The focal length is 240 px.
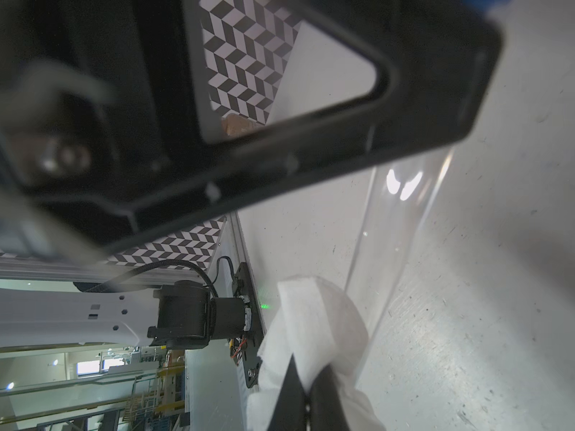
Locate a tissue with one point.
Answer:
[307, 316]

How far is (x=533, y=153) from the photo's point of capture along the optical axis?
0.425 ft

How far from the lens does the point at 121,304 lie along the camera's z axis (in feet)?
0.991

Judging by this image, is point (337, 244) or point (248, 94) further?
point (248, 94)

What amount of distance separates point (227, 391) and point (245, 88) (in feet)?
1.819

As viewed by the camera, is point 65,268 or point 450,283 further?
point 65,268

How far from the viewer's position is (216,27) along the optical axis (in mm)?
446

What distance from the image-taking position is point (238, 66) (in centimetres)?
48.9

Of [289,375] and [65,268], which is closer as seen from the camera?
[289,375]

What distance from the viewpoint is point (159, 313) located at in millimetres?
322

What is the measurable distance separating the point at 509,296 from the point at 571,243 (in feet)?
0.118

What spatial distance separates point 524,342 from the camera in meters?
0.117

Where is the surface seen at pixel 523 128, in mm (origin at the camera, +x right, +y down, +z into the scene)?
(135, -47, 136)

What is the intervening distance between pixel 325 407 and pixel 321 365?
0.042 ft

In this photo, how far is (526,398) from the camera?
0.112 meters

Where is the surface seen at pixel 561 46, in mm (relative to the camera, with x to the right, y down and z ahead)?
(148, -86, 129)

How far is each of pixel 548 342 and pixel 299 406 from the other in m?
0.133

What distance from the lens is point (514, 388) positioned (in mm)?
116
